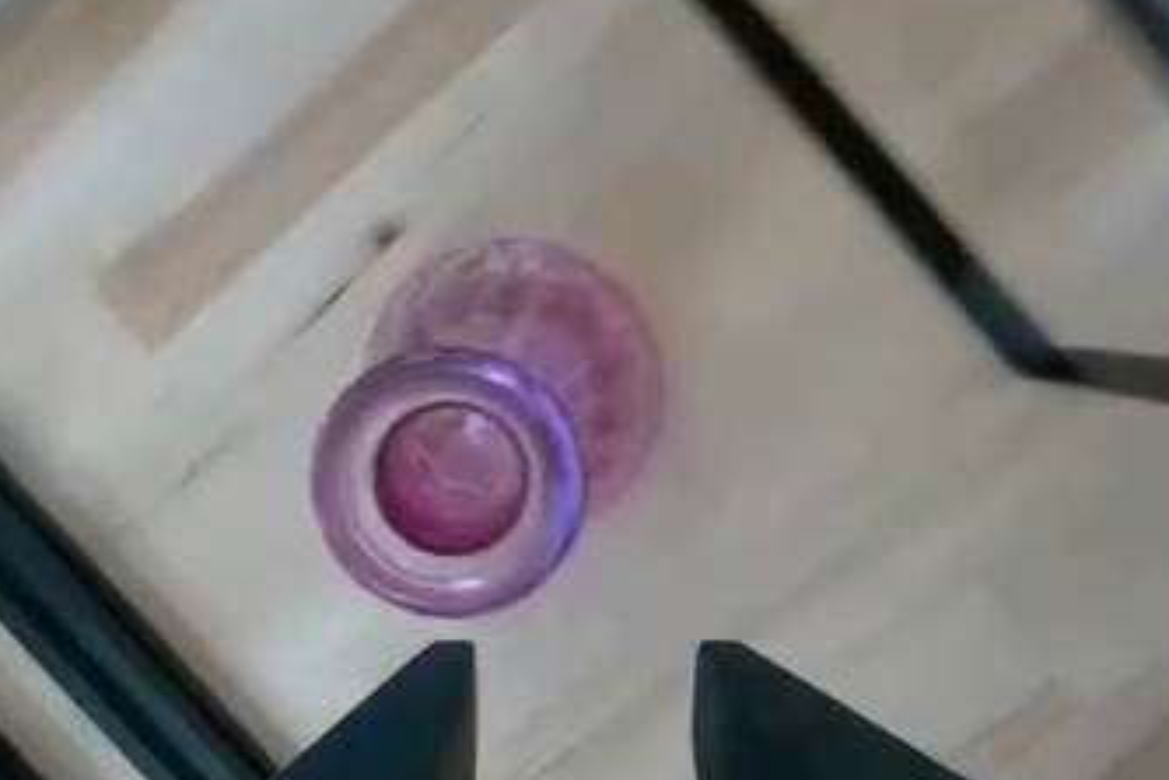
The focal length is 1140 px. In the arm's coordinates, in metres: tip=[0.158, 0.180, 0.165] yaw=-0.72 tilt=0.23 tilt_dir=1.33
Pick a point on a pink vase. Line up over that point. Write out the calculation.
Pink vase: pixel (495, 428)
Spot straight below the gripper: (619, 473)
Gap right in the picture ≈ -0.014 m
Gap up in the picture ≈ 0.024 m
Picture right, in the arm's axes = (cos(yaw), sin(yaw)) = (cos(-0.72), sin(-0.72)) = (0.752, -0.659)
Picture up, in the arm's axes = (-sin(yaw), cos(yaw)) = (0.659, 0.752)
Move = gap right × picture right + gap up × picture up = -0.014 × (0.752, -0.659) + 0.024 × (0.659, 0.752) = (0.005, 0.027) m
Goal = tip + move = (0.158, 0.180) + (0.005, 0.027) = (0.163, 0.207) m
Distance to move = √(0.005² + 0.027²) = 0.027 m
Already lined up (within 0.02 m)? 0.027 ≥ 0.02, so no
